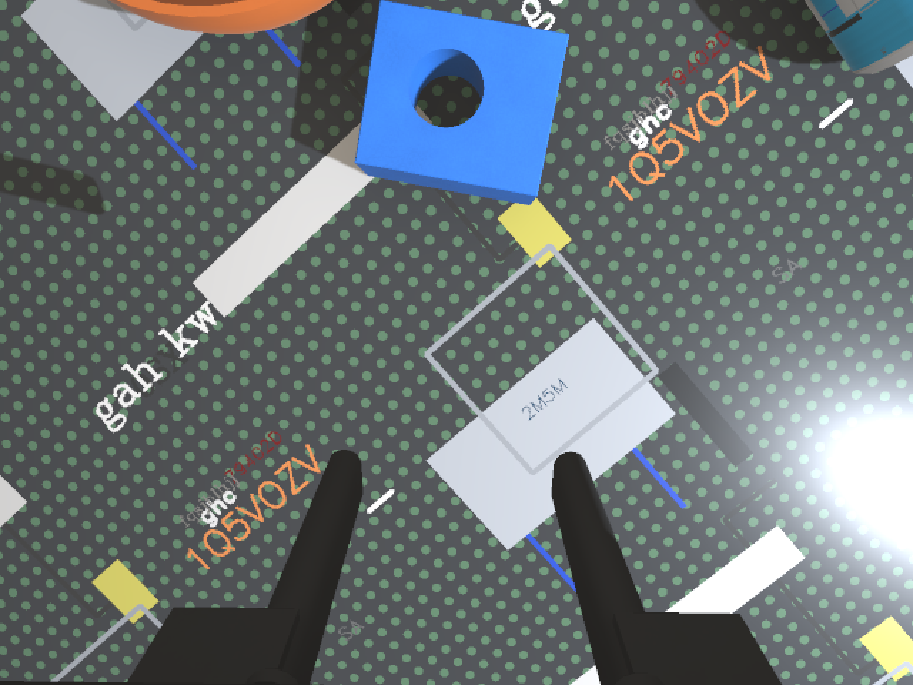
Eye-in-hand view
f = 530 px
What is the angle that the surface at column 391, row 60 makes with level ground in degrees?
0
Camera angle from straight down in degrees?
7
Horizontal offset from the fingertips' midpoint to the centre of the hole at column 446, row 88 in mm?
117
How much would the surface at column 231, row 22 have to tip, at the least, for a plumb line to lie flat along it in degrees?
3
